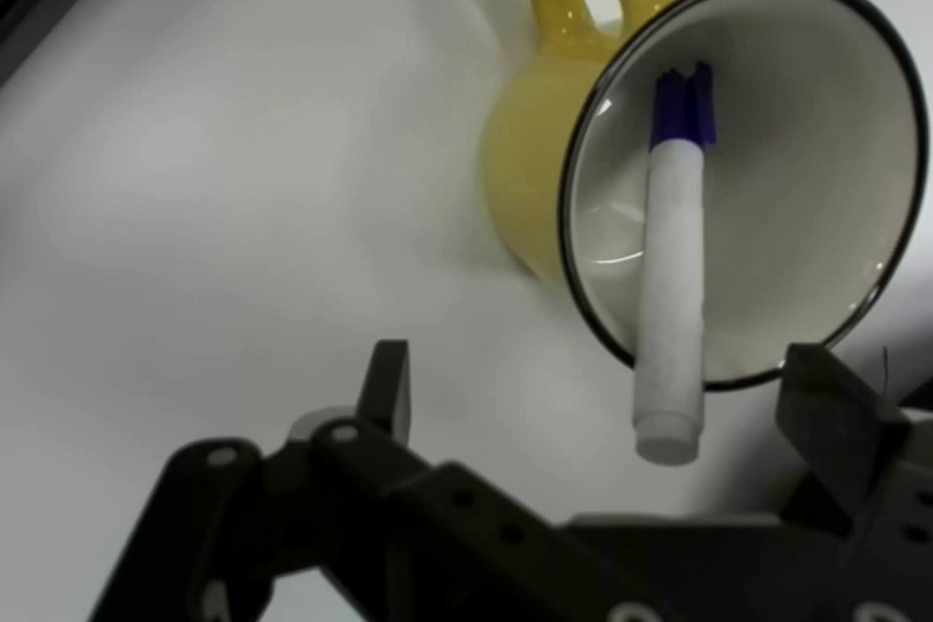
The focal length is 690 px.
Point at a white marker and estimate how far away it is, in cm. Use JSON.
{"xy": [671, 272], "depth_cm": 16.4}
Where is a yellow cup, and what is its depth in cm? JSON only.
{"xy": [527, 159], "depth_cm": 21.5}
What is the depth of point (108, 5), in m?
0.193
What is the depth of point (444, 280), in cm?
24.1
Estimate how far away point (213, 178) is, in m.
0.213
